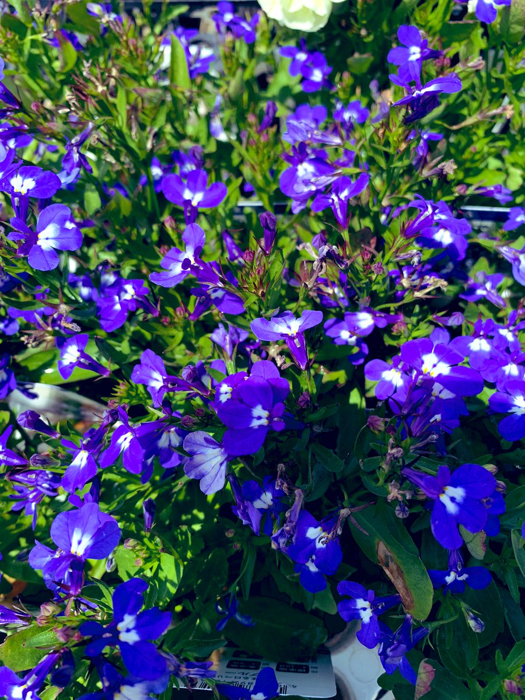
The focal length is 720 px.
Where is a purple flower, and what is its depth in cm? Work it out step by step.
Location: (130, 631)
Opposite edges: (118, 585), (146, 678)
Size in the image = sqrt((146 - 118)^2 + (678 - 585)^2) = 97 px
Actual size: about 2.1 cm
Depth = focal length * actual size / size in the image = 720 * 2.1 / 97 = 15.6 cm
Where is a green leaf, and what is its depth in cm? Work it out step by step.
Location: (395, 556)
Opposite edges: (366, 508), (427, 615)
Size in the image = sqrt((427 - 366)^2 + (615 - 508)^2) = 123 px
Actual size: about 3.1 cm
Depth = focal length * actual size / size in the image = 720 * 3.1 / 123 = 18.1 cm
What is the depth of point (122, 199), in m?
0.22
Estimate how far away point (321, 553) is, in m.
0.19
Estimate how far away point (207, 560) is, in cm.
20.7
